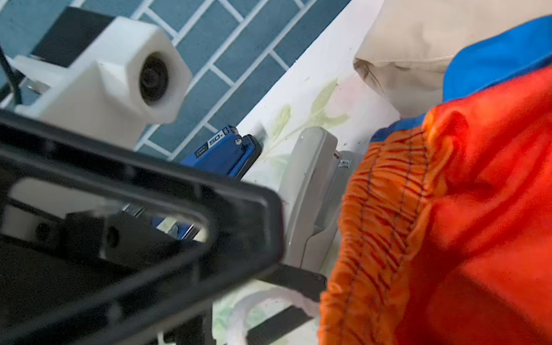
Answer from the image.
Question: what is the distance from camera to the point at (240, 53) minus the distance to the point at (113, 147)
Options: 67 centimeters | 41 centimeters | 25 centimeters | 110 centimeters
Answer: 41 centimeters

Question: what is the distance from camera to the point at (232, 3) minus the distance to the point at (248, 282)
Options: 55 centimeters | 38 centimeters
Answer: 38 centimeters

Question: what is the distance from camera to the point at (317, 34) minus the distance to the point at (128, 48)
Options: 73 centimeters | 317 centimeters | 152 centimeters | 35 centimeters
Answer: 35 centimeters

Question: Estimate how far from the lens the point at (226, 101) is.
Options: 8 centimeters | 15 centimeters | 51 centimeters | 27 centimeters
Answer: 51 centimeters

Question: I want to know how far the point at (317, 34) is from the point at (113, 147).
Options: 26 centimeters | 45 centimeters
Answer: 45 centimeters

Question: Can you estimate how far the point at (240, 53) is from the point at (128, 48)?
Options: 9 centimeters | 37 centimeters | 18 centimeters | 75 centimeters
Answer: 37 centimeters

